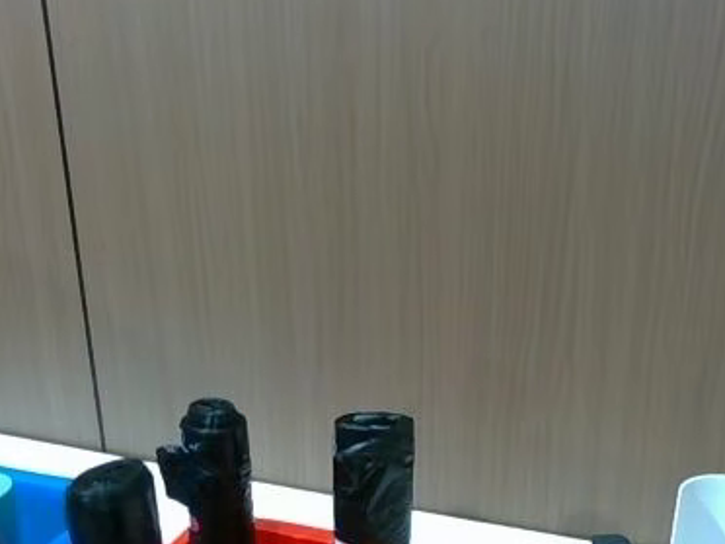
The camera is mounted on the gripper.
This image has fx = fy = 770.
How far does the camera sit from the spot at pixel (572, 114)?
Estimated at 52.1 centimeters.

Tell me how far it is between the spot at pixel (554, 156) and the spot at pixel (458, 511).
About 30.1 centimeters apart.

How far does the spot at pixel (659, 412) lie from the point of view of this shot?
That's 54.4 centimeters.

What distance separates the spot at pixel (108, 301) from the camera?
70.5 centimeters from the camera.

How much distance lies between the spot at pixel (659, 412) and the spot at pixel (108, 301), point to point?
Best guess: 48.0 centimeters.

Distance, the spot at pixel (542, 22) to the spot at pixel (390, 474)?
Around 31.3 centimeters, point to point.

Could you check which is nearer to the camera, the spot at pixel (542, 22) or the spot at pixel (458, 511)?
I'd say the spot at pixel (542, 22).

